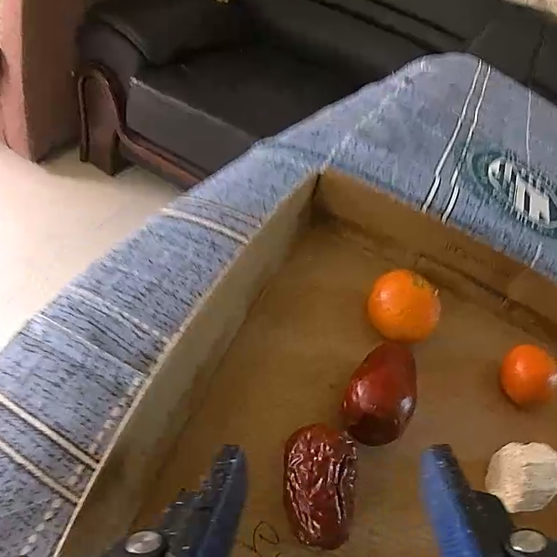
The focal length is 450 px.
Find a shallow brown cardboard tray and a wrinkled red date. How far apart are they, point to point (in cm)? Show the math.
Shallow brown cardboard tray: at (264, 359), depth ~ 19.1 cm
Wrinkled red date: at (321, 454), depth ~ 14.6 cm
Gap in the image plane ~ 3.9 cm
Depth gap = 19.1 - 14.6 = 4.5 cm
Total distance = sqrt(gap in the image plane**2 + depth gap**2) = sqrt(3.9**2 + 4.5**2) = 6.0 cm
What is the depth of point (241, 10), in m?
1.138
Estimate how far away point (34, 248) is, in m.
1.020
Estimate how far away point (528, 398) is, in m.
0.212
